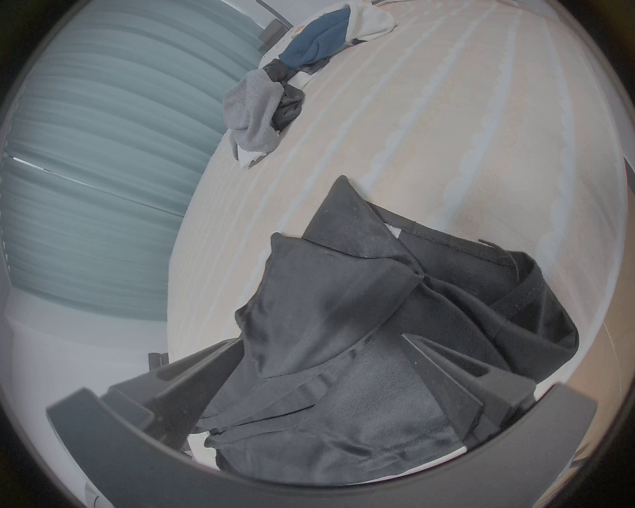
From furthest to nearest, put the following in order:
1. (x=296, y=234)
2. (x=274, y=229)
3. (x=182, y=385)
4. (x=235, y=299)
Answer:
(x=235, y=299), (x=274, y=229), (x=296, y=234), (x=182, y=385)

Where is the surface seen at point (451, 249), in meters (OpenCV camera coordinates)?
(0.089, -0.004, 0.096)

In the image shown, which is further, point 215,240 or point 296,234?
point 215,240

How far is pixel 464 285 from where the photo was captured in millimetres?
84

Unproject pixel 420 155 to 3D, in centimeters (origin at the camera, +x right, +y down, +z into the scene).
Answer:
(9.0, -8.6, 12.3)

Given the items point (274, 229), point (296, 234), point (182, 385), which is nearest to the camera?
point (182, 385)

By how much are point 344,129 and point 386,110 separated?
57 mm

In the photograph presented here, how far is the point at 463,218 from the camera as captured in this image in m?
0.096

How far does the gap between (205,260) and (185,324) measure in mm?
278

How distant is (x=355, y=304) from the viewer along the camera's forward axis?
0.129m

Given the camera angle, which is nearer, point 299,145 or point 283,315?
point 283,315

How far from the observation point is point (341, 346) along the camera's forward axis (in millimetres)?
126

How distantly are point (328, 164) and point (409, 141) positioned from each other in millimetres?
94

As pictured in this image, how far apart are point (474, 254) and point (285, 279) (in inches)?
6.70

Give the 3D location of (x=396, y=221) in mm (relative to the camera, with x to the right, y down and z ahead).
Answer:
(62, -26, 126)

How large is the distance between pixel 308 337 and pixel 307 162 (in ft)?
0.697

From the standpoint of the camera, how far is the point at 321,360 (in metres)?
0.132

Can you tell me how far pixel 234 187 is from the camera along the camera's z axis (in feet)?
1.254

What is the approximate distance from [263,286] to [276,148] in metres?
0.253

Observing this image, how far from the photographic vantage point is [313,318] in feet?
0.490

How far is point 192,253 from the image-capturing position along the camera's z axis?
55.2cm

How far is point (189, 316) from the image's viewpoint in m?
0.446

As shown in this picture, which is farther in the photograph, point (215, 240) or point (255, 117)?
point (215, 240)
